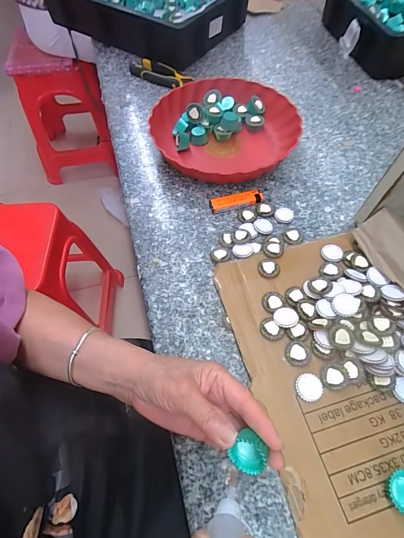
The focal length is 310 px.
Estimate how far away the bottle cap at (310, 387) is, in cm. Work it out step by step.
Opposite edges: (309, 373), (309, 402)
Physical size ~ 3.1 cm
Apparent size = 402 - 373 = 29 px
Distance from the camera = focal length * physical size / apparent size = 310 * 3.1 / 29 = 33.1 cm
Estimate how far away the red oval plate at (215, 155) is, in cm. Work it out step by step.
Opposite edges: (148, 131), (302, 131)
Physical size ~ 26.2 cm
Apparent size = 302 - 148 = 154 px
Distance from the camera = focal length * physical size / apparent size = 310 * 26.2 / 154 = 52.7 cm
